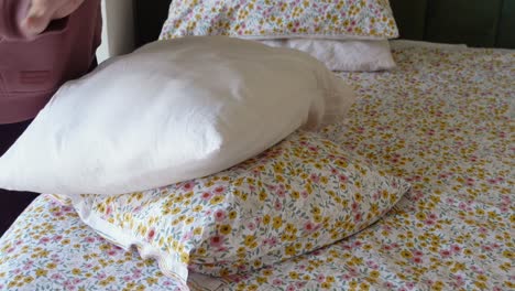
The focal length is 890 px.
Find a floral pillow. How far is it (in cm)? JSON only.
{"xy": [249, 211], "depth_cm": 151.8}
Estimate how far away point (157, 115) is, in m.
1.54
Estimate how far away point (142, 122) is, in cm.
153.5
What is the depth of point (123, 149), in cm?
152.4
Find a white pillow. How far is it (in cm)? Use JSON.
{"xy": [342, 53], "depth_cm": 265.1}
